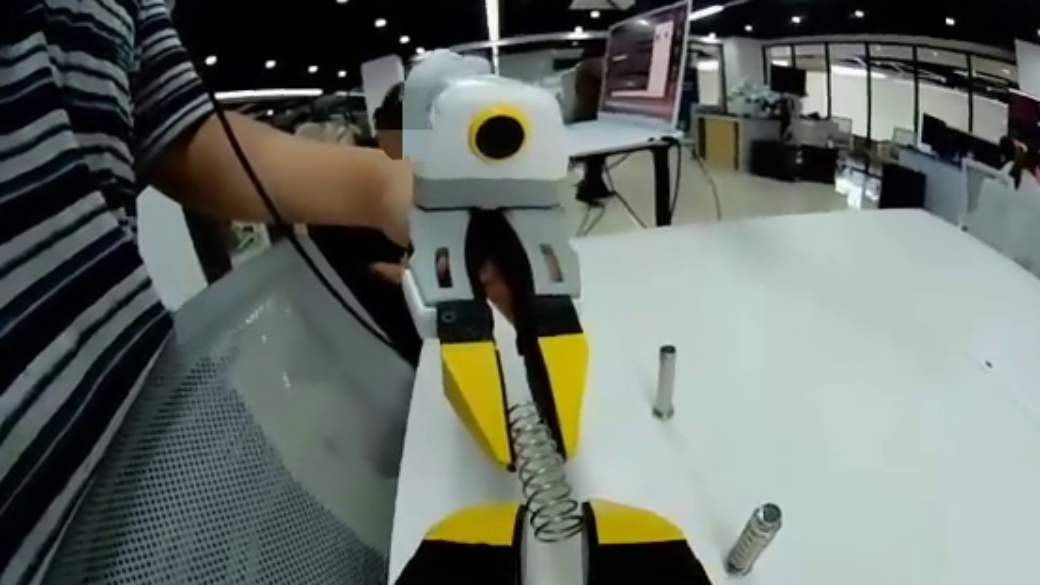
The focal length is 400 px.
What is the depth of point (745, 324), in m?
0.37
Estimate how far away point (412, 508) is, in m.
0.24
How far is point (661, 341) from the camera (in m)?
0.36
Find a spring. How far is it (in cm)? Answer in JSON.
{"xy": [555, 520], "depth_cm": 11.8}
